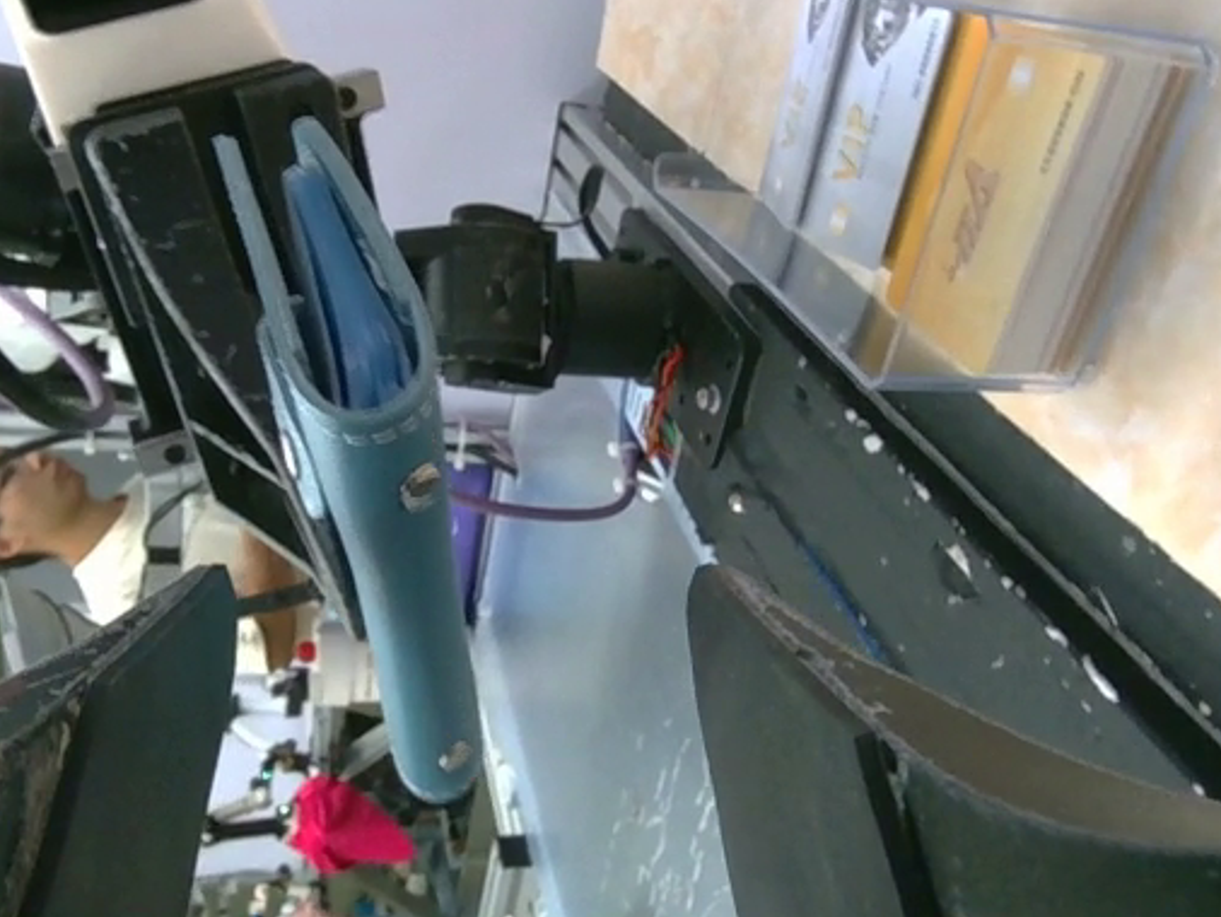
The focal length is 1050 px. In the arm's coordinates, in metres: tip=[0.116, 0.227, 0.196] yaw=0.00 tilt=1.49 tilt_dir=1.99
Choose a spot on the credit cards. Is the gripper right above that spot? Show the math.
Credit cards: pixel (1012, 189)
Going straight down, the gripper lands at: (462, 580)
Gap right in the image ≈ -0.064 m, after correcting for the viewing angle (in raw pixels, the point is right of the landing spot)
Gap up in the image ≈ 0.118 m
Image right, in the arm's axes = (cos(yaw), sin(yaw)) = (cos(0.00), sin(0.00)) = (1.000, 0.000)
Image up, in the arm's axes = (-sin(yaw), cos(yaw)) = (0.000, 1.000)
Move = gap right × image right + gap up × image up = -0.064 × (1.000, 0.000) + 0.118 × (0.000, 1.000) = (-0.064, 0.118) m
Goal = tip + move = (0.116, 0.227) + (-0.064, 0.118) = (0.052, 0.345) m
Distance to move = √((-0.064)² + 0.118²) = 0.134 m
Lined up (within 0.02 m)? 0.134 ≥ 0.02, so no
